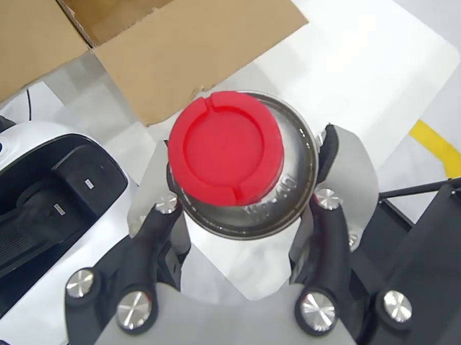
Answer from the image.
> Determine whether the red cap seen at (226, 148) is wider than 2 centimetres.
yes
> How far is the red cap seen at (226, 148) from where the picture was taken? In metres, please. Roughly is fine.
0.08 metres
